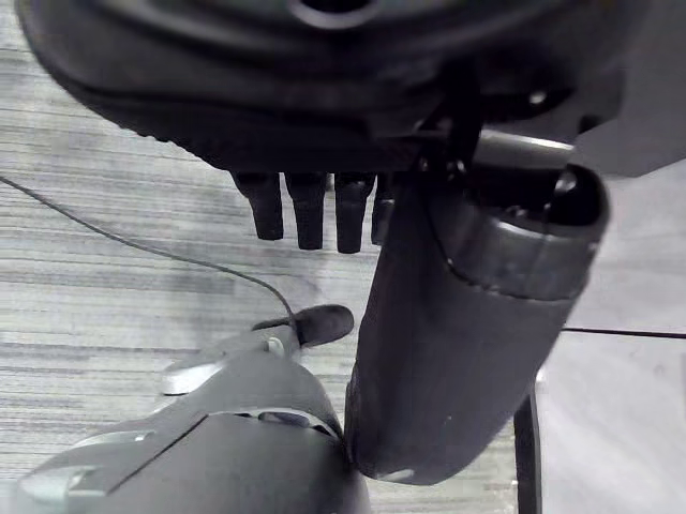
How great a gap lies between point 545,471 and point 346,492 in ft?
2.510

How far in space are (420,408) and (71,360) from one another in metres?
0.752

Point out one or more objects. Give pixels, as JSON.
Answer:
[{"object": "striped floor", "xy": [98, 312]}]

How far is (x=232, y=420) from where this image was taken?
104 mm

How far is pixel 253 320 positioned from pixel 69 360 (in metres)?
0.326

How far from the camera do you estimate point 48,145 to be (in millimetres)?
611

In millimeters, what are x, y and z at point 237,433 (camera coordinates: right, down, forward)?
(-37, 48, 97)

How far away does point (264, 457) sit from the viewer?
8.8 cm

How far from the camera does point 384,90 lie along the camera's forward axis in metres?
0.044

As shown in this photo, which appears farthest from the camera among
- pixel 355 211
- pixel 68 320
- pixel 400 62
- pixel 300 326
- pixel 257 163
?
pixel 68 320

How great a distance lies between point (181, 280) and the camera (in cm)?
61.3

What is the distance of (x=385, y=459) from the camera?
0.077 metres

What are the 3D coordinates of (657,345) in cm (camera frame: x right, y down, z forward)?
(41.4, 10.5, 45.6)

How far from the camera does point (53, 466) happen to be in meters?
0.074

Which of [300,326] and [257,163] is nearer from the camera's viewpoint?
[257,163]

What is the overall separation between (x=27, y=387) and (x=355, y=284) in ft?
2.013

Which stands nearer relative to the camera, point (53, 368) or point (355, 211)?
point (355, 211)

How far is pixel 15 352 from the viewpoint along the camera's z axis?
567mm
